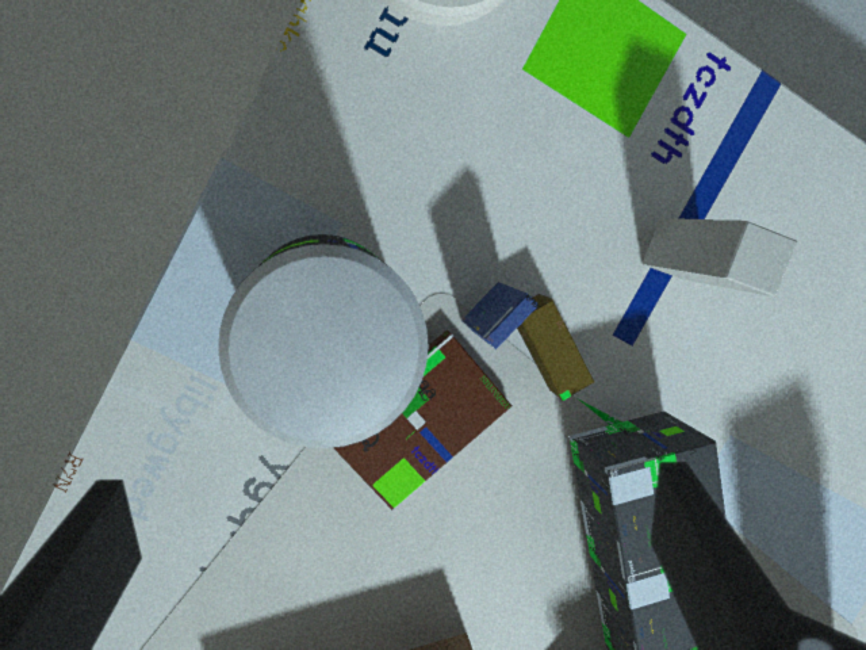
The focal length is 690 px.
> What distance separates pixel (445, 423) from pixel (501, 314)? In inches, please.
3
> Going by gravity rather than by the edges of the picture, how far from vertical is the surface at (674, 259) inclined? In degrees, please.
0
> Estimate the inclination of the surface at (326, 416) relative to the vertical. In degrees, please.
90
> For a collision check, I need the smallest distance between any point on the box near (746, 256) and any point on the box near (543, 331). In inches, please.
2
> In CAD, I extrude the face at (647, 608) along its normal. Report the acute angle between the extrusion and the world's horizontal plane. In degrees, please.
90
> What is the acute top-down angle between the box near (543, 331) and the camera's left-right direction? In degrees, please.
61
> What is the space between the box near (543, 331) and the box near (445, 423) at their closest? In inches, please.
1
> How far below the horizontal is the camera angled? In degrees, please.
77
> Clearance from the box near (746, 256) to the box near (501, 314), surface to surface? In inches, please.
3
